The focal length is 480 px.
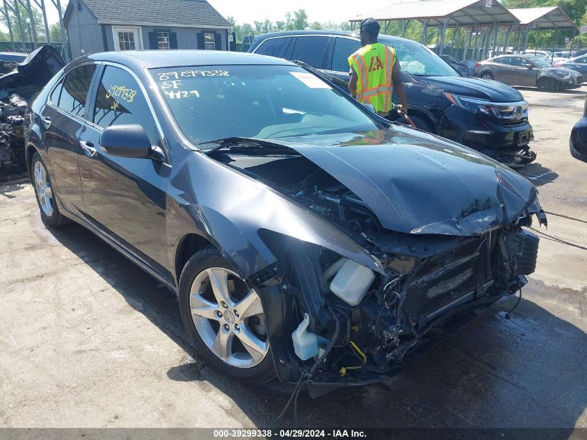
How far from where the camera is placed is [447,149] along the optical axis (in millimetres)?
3165

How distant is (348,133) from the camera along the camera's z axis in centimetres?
337

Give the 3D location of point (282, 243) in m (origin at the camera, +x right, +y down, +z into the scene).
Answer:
(-0.05, 0.11, 2.25)

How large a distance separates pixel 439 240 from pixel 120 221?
2.24 m

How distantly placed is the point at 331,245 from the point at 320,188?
22.4 inches

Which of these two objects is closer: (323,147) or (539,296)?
(323,147)

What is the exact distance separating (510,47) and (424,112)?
4821cm

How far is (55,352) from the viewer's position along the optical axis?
2993mm

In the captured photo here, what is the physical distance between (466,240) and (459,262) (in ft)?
0.72

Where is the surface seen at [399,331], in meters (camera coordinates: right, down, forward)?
(0.48, 0.51, 2.19)

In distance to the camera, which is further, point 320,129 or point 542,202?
point 542,202

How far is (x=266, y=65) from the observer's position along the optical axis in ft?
12.6

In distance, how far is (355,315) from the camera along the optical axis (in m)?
2.21

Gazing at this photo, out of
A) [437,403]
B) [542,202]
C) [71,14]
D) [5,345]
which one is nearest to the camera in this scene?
[437,403]

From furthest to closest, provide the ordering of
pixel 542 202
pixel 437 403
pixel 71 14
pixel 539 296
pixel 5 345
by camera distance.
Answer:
pixel 71 14
pixel 542 202
pixel 539 296
pixel 5 345
pixel 437 403

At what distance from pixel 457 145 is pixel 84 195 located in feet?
9.54

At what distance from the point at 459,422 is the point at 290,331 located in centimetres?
100

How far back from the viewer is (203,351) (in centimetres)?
277

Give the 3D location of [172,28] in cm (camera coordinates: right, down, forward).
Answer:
(-715, -1133, 2846)

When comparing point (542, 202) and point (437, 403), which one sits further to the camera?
point (542, 202)

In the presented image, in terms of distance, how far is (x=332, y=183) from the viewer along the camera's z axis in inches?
106

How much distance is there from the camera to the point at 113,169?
11.0 feet

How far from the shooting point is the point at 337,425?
240cm
